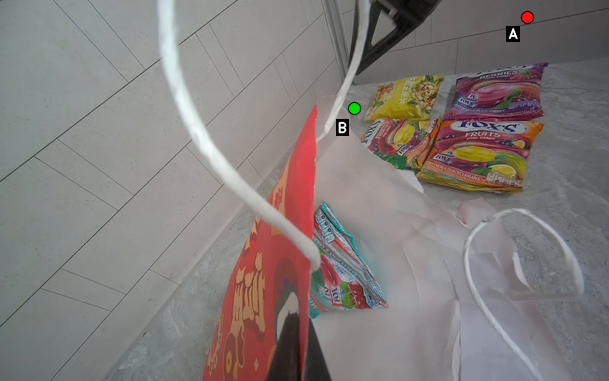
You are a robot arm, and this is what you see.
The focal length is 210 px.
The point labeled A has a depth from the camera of forty-five centimetres.
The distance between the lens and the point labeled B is sixty-two centimetres.
